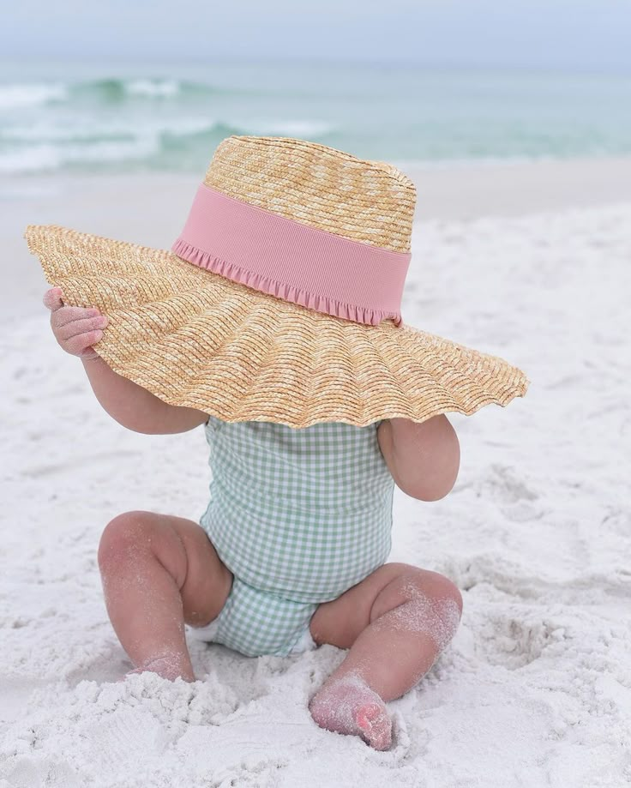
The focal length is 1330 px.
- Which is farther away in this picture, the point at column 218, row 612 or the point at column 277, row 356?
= point at column 218, row 612
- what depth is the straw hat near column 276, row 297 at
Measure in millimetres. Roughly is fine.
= 1050
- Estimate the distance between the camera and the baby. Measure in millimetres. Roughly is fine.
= 1129
